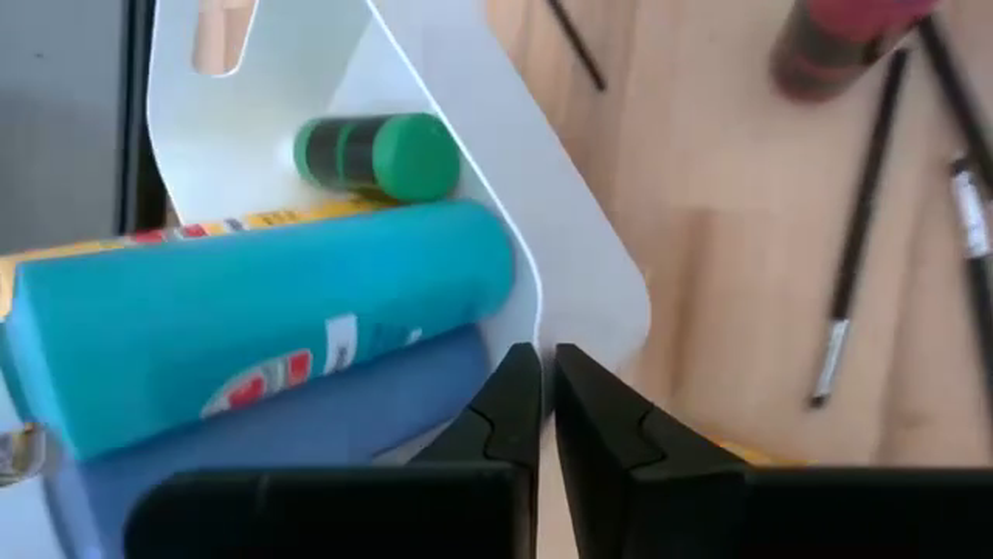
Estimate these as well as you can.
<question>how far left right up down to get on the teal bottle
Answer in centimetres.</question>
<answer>left: 8.5 centimetres and up: 1.0 centimetres</answer>
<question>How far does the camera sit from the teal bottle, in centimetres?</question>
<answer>10.5 centimetres</answer>
